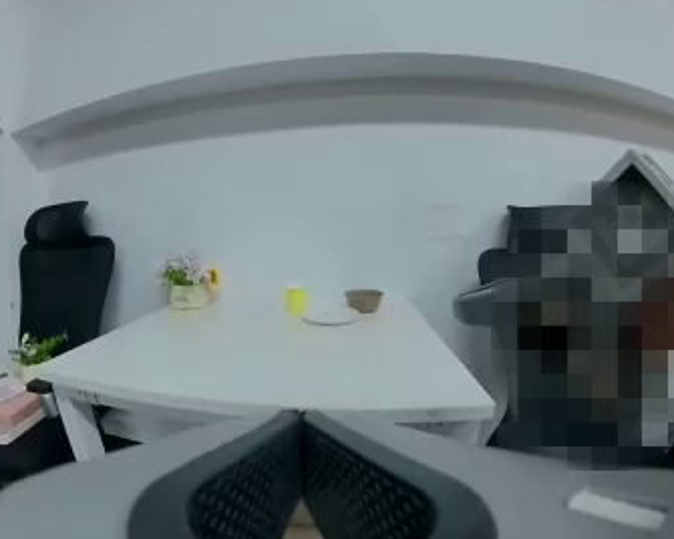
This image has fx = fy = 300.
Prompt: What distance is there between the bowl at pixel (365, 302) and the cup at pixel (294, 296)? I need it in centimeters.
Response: 19.7 cm

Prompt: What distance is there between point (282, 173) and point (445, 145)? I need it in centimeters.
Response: 52.6 cm

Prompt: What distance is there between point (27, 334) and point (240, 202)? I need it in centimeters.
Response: 90.3 cm

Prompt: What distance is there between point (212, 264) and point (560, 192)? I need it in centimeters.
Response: 121.9 cm

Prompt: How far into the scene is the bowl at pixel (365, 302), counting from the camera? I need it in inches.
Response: 33.0 in

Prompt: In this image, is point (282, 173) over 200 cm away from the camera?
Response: Nope

